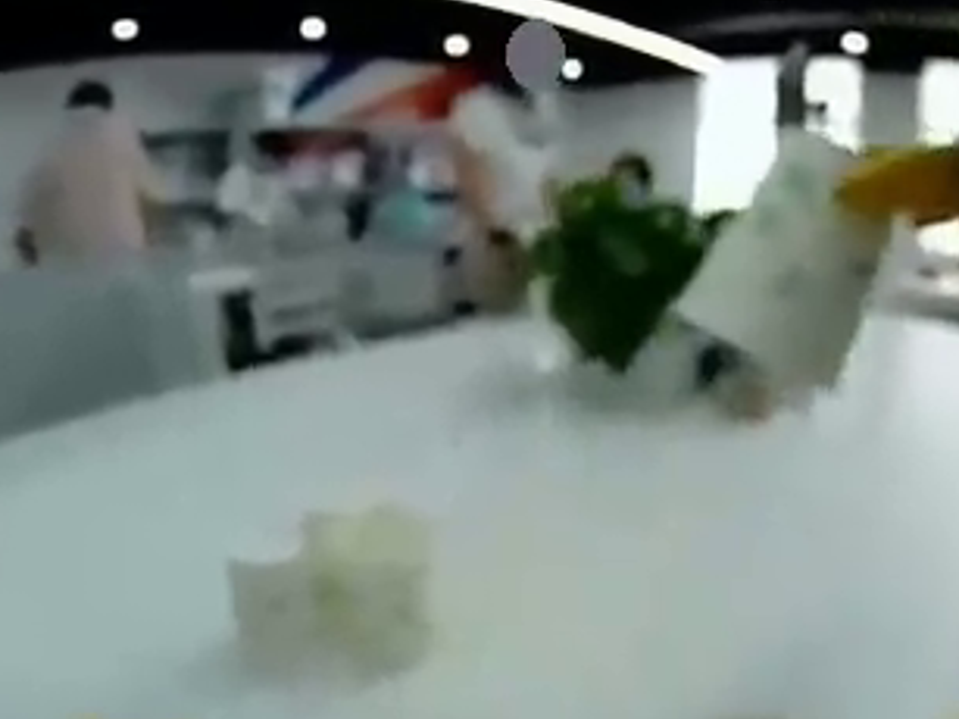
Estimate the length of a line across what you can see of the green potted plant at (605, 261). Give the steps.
Actual span ≈ 22.1 cm
Edge pixels: (561, 322), (655, 194)
Apparent span = √((655 − 561)² + (322 − 194)²) = 159 px
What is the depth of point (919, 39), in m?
4.164
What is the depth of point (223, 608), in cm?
43.7
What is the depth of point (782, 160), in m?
0.209
